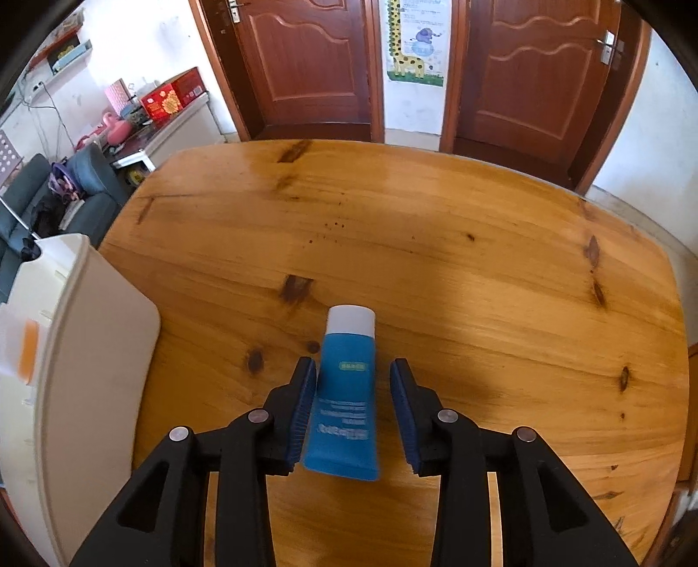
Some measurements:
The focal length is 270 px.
<question>State how much farther from the camera pixel (172, 360) is than pixel (562, 371).</question>
<answer>26 millimetres</answer>
<question>how far away is pixel (214, 378) from the camera in this shot</question>
<answer>137 millimetres</answer>
<question>Now find how far pixel (142, 261) is from pixel (347, 137).</question>
<answer>1405 millimetres</answer>
<question>Give me the depth of pixel (347, 137).</question>
<answer>1291 millimetres</answer>
<question>I want to know how far pixel (361, 507) is from the camera.</question>
<answer>102 millimetres</answer>
<question>Is pixel (410, 187) at less than 100 millimetres from the camera? True or false?</question>
<answer>false</answer>
